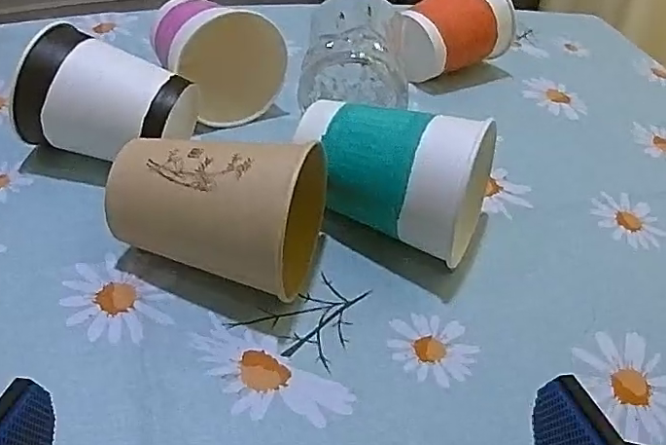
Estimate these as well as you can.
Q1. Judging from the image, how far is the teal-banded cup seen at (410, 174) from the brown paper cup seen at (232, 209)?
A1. 8.4 centimetres

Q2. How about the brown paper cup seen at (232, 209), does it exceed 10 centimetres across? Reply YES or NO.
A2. NO

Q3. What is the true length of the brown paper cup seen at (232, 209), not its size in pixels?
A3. 10.3 centimetres

